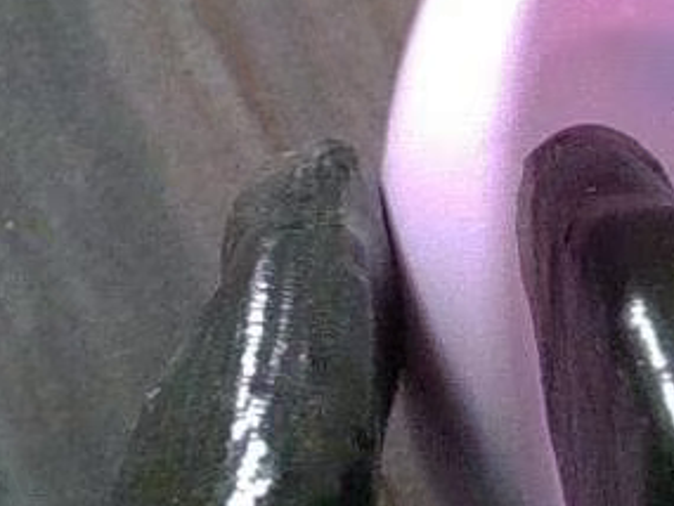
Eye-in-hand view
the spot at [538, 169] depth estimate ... 0.084 m
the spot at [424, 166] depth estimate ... 0.084 m
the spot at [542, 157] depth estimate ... 0.086 m
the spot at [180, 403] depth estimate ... 0.066 m
